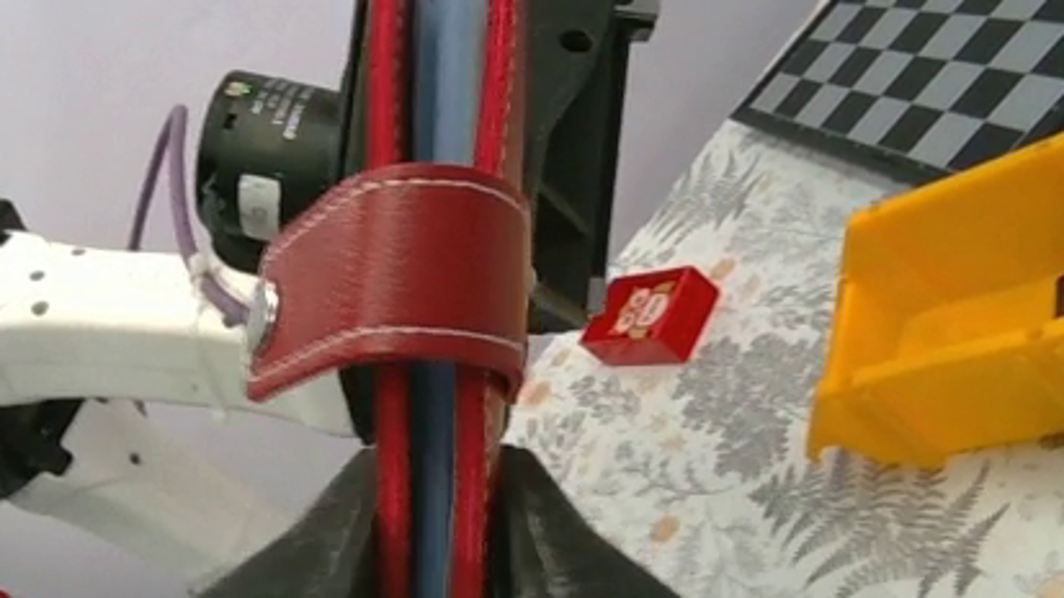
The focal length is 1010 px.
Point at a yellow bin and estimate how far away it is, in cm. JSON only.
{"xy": [995, 313], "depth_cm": 52.6}
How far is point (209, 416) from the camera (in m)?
0.87
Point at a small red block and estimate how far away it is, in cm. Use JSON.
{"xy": [653, 318], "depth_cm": 74.6}
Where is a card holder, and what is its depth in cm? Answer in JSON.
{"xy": [454, 68], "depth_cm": 12.8}
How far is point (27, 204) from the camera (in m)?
0.80
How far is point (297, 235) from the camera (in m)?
0.12
